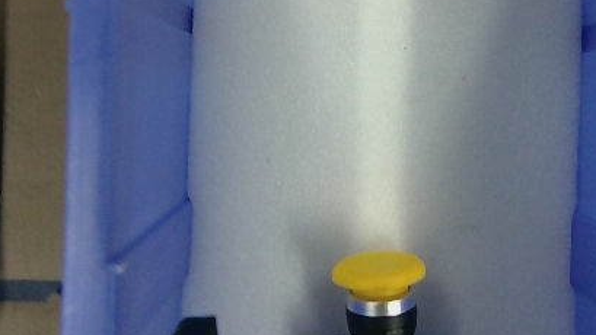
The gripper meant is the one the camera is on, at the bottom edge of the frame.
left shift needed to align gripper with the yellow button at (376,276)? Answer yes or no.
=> Yes.
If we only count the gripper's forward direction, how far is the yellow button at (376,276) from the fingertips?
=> Something like 11.1cm.
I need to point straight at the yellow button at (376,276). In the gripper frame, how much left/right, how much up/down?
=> Move the gripper 1.0cm left and 3.2cm down.
